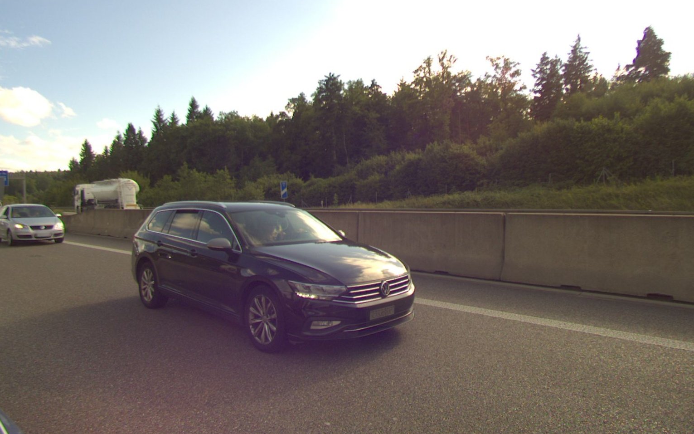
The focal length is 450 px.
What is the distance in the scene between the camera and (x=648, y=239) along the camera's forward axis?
6.51 meters

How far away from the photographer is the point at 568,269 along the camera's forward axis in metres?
7.21

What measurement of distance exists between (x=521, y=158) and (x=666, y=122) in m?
9.87

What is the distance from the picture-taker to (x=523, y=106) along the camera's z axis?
2571 inches

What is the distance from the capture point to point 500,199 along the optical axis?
30200mm

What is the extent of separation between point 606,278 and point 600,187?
27.7 metres

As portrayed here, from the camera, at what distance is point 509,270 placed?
25.8ft

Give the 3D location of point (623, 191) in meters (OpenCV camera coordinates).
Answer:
(16.16, -1.47, 26.01)

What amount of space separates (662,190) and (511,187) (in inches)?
444

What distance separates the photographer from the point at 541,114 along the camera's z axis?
57.5 metres

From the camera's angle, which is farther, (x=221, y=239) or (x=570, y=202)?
(x=570, y=202)

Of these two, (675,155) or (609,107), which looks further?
(609,107)

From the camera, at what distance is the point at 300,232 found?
5933mm

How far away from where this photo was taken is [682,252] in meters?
6.25

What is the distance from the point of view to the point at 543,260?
754 cm

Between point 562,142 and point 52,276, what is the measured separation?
3380cm

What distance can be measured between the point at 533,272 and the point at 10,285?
367 inches

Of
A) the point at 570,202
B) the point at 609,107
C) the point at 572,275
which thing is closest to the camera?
the point at 572,275

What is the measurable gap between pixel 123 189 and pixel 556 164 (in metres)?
39.4

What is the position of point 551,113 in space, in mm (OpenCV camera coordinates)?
(26232, -12879, 56896)

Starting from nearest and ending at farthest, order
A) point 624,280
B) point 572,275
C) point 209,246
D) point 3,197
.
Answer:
1. point 209,246
2. point 624,280
3. point 572,275
4. point 3,197

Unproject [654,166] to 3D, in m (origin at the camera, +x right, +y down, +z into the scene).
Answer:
(21.02, -3.37, 30.37)

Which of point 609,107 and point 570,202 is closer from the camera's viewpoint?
point 570,202
